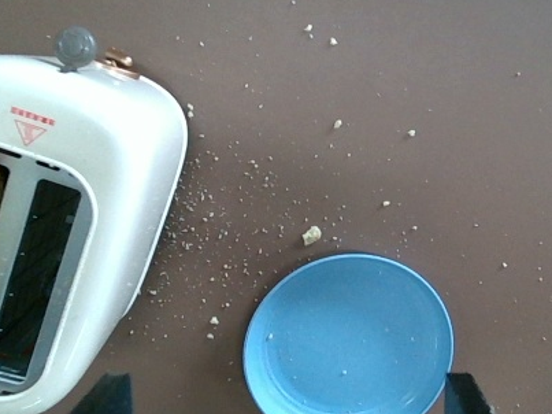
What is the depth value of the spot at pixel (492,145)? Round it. About 47 centimeters.
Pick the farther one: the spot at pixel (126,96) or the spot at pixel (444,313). The spot at pixel (444,313).
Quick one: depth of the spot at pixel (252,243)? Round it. About 49 centimeters.
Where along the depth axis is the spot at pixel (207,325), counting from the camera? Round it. About 51 centimeters.
